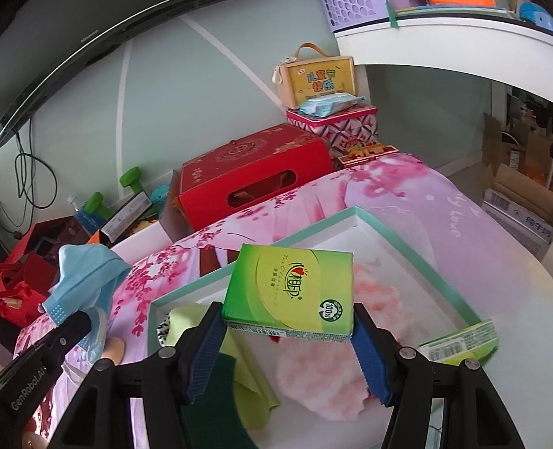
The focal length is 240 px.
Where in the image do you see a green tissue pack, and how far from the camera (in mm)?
(290, 291), 110 mm

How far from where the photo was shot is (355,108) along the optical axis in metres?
0.552

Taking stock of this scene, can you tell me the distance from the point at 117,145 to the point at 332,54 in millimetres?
701

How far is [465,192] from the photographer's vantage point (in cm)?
93.1

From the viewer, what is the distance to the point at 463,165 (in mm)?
1056

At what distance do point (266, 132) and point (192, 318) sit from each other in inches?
22.30

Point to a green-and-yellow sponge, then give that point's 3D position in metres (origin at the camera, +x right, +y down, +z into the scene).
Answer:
(218,415), at (-0.041, 0.127, 0.117)

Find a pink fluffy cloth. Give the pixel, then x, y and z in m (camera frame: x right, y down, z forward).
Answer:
[326,373], at (0.033, 0.099, 0.133)

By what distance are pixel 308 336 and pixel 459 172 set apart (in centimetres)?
148.9

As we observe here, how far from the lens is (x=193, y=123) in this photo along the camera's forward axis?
0.621 m

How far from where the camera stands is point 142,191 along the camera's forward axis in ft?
1.748

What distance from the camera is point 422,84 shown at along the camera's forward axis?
0.737 meters

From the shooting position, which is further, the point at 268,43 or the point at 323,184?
the point at 268,43

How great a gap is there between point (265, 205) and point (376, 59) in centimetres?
47.7

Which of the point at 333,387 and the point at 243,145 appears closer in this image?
the point at 333,387

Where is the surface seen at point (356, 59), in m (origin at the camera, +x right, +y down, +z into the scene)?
(0.216, -0.471, 0.520)

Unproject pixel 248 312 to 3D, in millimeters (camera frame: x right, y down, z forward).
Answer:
(-14, 41, 105)

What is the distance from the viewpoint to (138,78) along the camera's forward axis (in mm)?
492

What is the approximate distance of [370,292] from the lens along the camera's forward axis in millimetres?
180

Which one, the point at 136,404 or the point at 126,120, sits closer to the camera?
the point at 136,404
